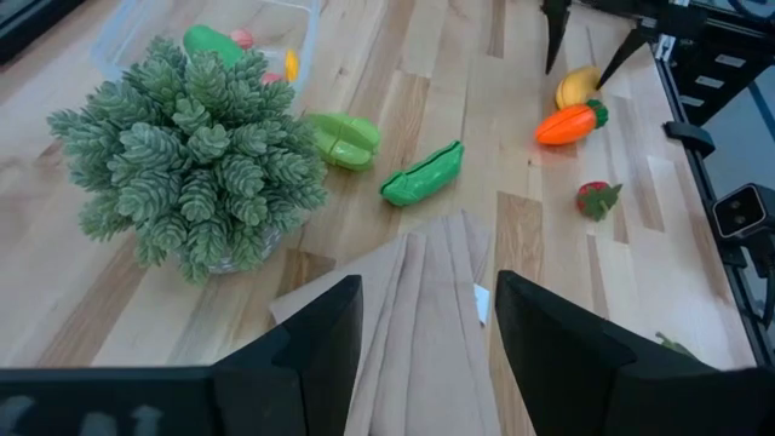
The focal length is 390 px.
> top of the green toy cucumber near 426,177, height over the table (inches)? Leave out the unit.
1.2
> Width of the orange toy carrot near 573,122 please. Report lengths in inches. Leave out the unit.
1.4
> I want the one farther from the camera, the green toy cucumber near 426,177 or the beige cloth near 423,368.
green toy cucumber
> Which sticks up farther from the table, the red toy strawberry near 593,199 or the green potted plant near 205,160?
green potted plant
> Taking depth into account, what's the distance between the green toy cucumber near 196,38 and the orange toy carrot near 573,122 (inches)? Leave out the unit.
15.2
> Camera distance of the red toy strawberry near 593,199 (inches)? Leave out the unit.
14.6
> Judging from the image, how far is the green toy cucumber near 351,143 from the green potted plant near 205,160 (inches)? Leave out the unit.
6.2
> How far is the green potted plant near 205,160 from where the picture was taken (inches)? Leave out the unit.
8.2
